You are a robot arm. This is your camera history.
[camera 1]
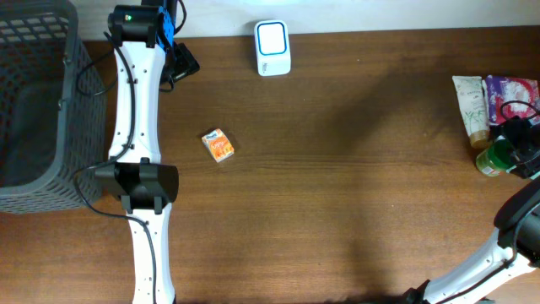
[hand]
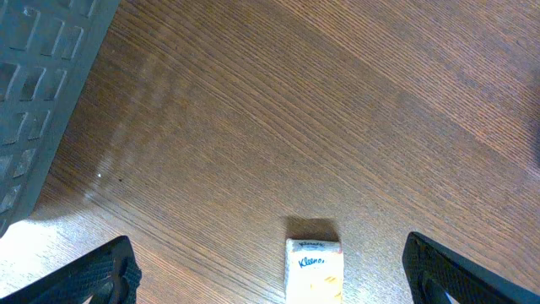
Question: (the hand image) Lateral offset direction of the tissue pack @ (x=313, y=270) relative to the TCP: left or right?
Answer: Right

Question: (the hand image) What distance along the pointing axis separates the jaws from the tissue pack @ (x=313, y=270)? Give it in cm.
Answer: 11.4 cm

